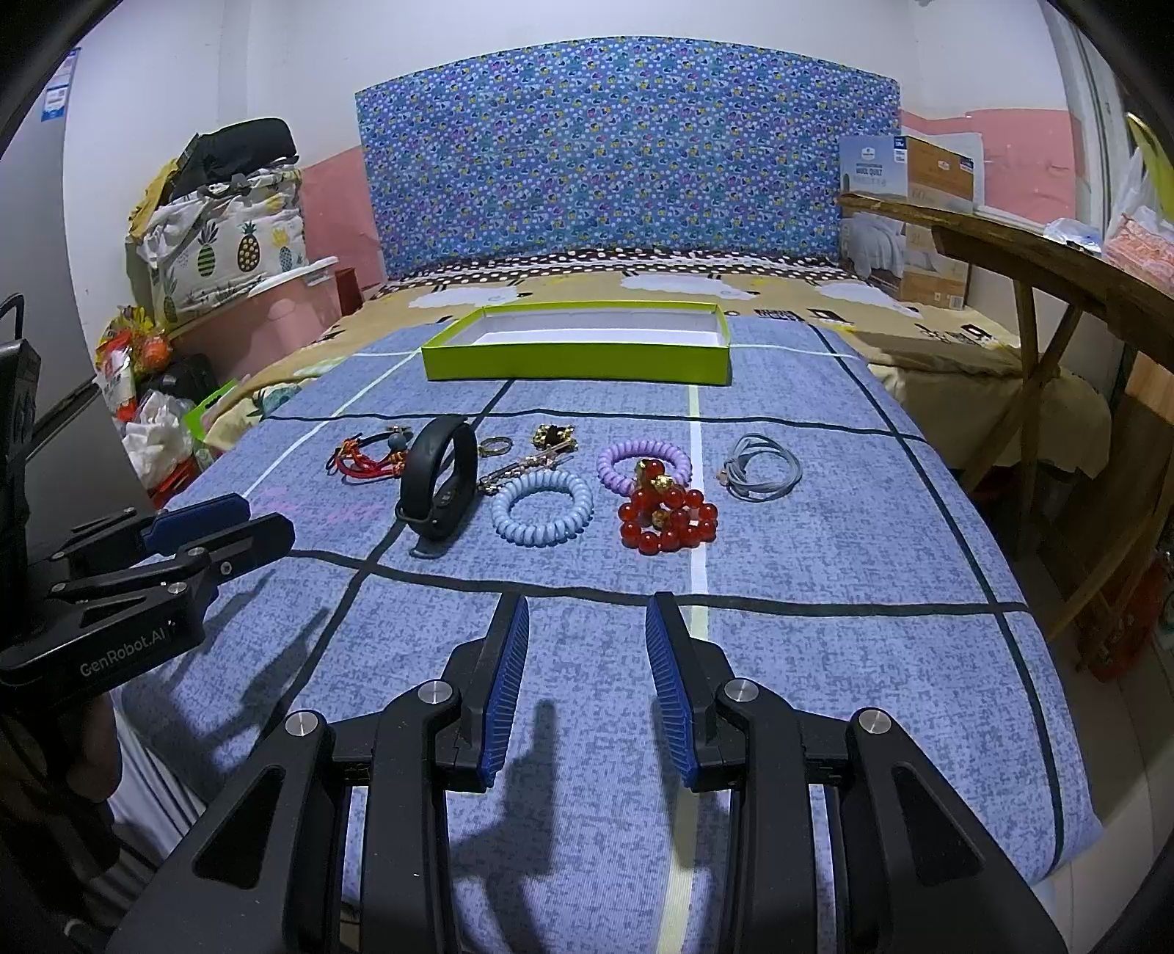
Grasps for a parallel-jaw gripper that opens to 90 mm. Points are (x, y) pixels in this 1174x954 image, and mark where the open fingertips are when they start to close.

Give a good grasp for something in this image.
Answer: [[395, 483], [495, 488]]

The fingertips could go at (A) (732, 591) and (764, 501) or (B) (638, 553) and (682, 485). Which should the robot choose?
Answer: B

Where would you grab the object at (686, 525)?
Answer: [[616, 550], [689, 478]]

